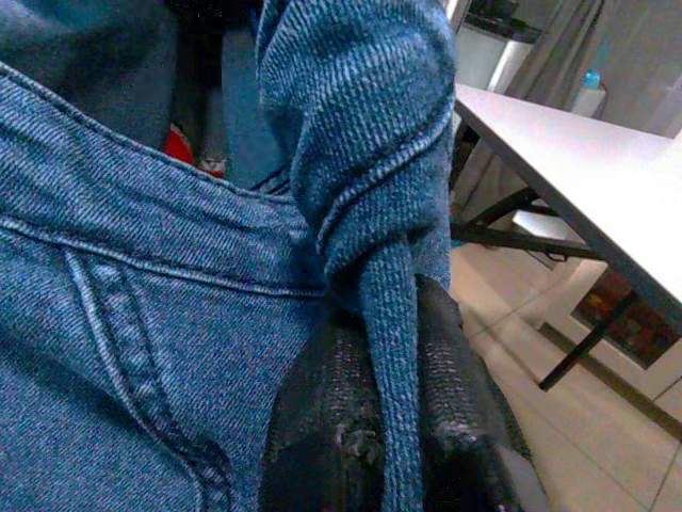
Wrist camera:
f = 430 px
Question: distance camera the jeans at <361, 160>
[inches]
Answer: It's about 2.7 inches away.

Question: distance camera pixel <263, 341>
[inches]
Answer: It's about 3.9 inches away.

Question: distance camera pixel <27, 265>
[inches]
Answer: It's about 3.6 inches away.

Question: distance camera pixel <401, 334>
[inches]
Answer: It's about 2.5 inches away.

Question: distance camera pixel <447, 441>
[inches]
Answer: It's about 2.2 inches away.

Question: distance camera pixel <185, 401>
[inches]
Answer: It's about 3.5 inches away.

